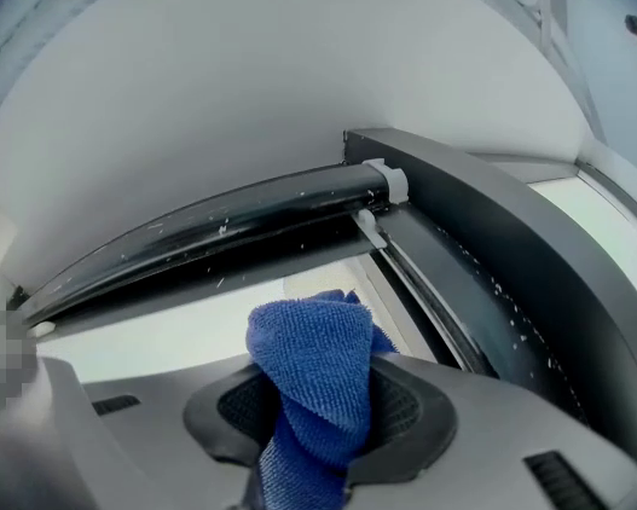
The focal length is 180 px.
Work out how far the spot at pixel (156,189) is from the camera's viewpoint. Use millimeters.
Approximately 178 millimeters.

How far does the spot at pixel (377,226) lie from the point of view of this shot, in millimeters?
Approximately 117 millimeters.

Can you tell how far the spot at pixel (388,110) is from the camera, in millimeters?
Approximately 197 millimeters.

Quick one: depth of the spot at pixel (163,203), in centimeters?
Approximately 19.4 centimeters.

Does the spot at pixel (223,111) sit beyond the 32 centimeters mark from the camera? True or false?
False.

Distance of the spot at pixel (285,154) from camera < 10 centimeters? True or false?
False.

